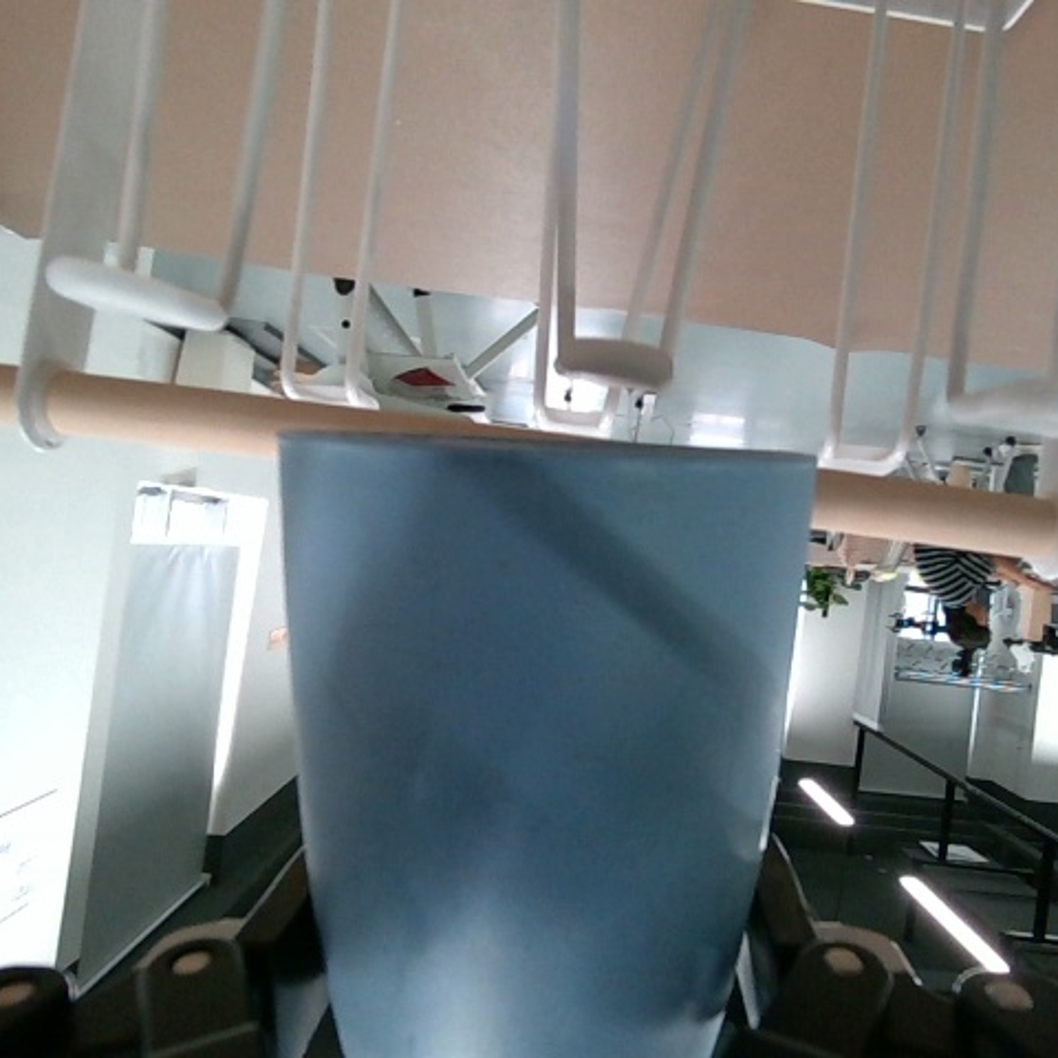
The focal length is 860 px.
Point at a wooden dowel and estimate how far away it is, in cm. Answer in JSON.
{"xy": [133, 411], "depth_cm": 17.4}
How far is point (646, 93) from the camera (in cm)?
33.2
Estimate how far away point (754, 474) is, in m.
0.10
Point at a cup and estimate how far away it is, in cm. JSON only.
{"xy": [552, 752], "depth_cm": 10.2}
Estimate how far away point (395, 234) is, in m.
0.53
